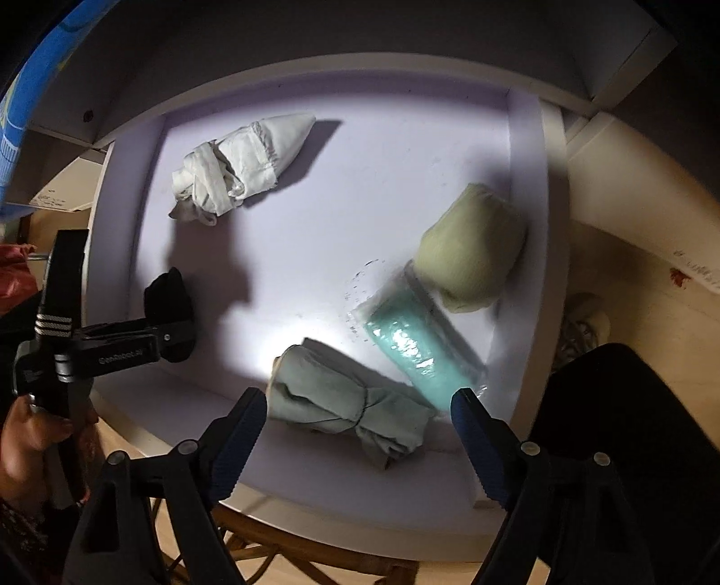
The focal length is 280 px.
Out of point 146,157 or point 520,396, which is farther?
point 146,157

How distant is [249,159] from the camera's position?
0.195 meters

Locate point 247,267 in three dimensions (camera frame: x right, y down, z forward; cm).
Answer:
(-11.1, -4.2, 26.0)

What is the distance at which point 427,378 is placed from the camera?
21.2 centimetres

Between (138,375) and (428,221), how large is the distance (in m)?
0.377

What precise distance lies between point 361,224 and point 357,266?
0.037 m

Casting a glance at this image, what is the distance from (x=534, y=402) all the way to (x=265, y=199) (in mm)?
287

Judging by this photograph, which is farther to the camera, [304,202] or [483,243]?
[304,202]

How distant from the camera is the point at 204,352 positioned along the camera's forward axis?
278 millimetres

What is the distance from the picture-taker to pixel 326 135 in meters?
0.236

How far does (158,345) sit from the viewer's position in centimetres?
19.7

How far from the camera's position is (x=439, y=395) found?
21.3 cm

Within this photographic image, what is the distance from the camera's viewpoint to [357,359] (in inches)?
9.62

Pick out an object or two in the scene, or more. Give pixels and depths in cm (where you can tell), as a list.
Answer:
- dark leg (630, 427)
- blue checked cloth (27, 90)
- folded grey-green cloth (341, 396): 22.3 cm
- black cloth (168, 293): 23.8 cm

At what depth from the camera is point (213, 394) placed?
277mm

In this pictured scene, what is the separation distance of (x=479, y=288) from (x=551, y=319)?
0.205 feet

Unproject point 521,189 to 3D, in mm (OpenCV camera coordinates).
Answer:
(133, -98, 184)

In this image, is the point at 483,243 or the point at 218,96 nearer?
the point at 483,243
